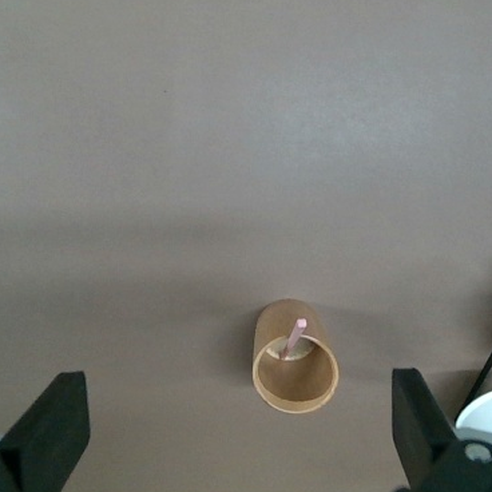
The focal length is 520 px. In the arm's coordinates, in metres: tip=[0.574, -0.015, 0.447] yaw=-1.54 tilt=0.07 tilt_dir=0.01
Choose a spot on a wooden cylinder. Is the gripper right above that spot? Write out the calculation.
Wooden cylinder: pixel (297, 383)
Going straight down, the gripper lands at: (262, 222)
Offset right in the image ≈ 0.035 m
Offset up in the image ≈ -0.164 m
Image right, in the arm's axes = (cos(yaw), sin(yaw)) = (cos(-1.54), sin(-1.54)) = (0.031, -1.000)
Image up, in the arm's axes = (-sin(yaw), cos(yaw)) = (1.000, 0.031)
Move = offset right × image right + offset up × image up = 0.035 × (0.031, -1.000) + (-0.164) × (1.000, 0.031) = (-0.163, -0.040) m
New position = tip + move = (0.574, -0.015) + (-0.163, -0.040) = (0.411, -0.055) m
Length of the move = √((-0.163)² + (-0.040)²) = 0.168 m
Lined up (within 0.02 m)? 0.168 ≥ 0.02, so no
